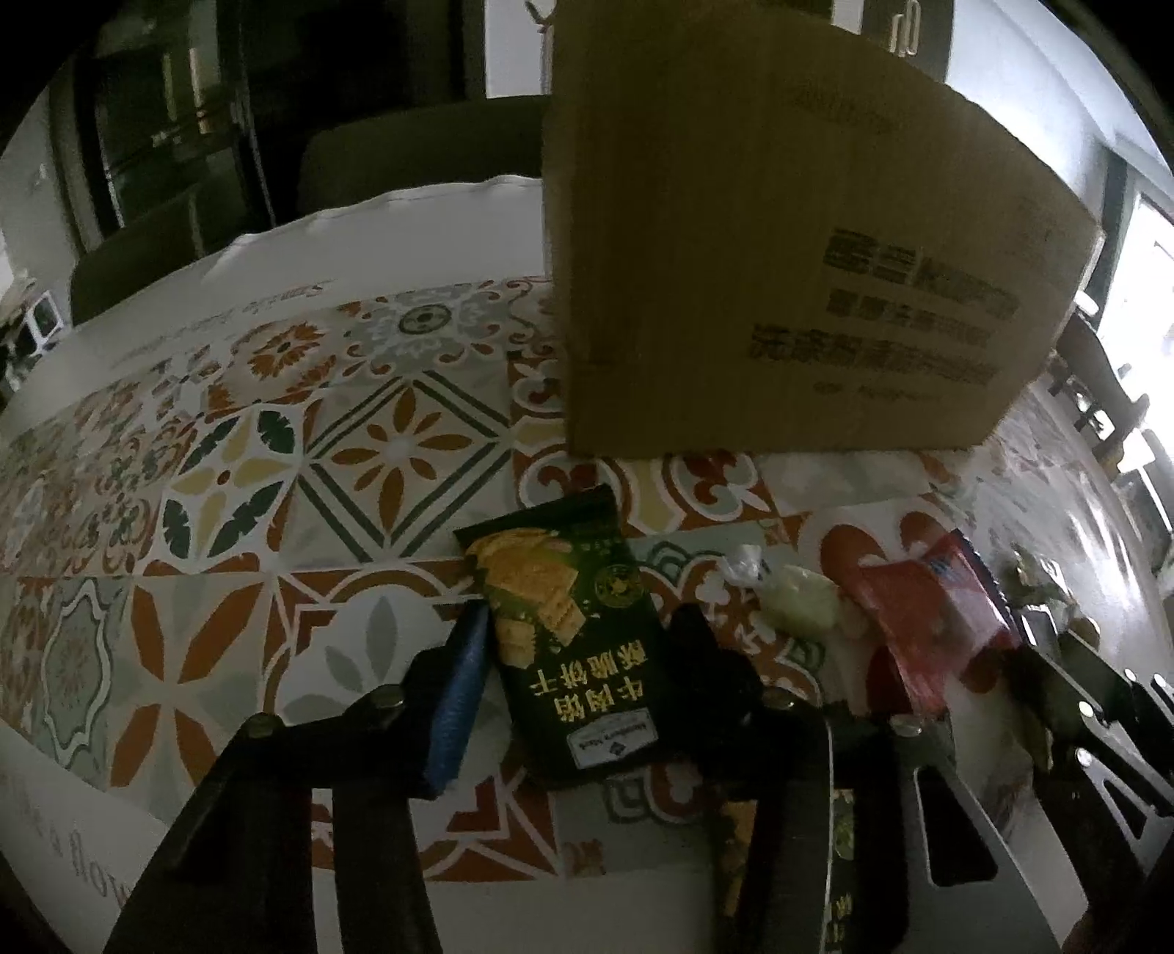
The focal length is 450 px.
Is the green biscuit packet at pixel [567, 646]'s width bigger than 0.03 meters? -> yes
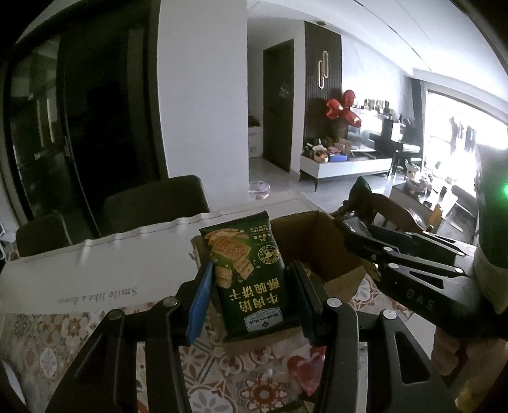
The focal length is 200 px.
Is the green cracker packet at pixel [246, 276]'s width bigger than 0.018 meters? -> yes
